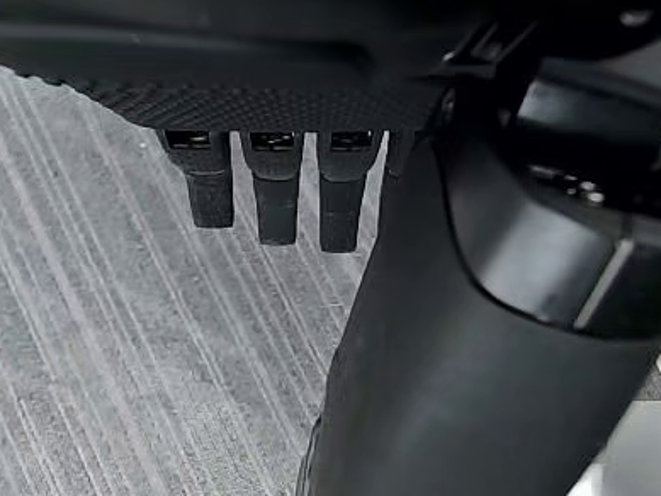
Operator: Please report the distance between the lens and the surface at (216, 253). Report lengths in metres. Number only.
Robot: 0.590
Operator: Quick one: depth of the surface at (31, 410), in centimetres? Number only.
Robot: 55.8
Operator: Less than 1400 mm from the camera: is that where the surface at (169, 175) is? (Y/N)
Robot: Y
